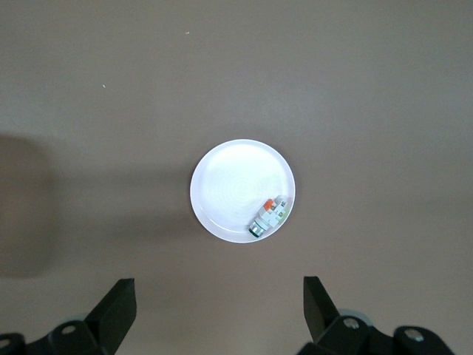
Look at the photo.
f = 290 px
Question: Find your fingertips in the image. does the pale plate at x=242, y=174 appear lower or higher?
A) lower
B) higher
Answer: B) higher

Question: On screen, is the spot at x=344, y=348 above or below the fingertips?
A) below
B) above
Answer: A) below

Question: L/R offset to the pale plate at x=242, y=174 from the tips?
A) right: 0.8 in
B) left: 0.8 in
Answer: A) right: 0.8 in

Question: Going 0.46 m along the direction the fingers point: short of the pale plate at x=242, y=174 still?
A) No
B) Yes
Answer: A) No

